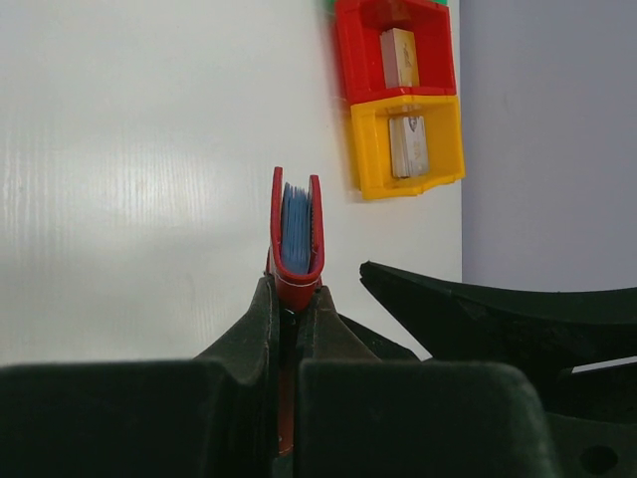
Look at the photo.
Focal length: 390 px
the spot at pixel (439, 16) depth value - 21 inches
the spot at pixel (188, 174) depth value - 14 inches
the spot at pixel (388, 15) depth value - 20 inches
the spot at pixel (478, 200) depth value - 30 inches
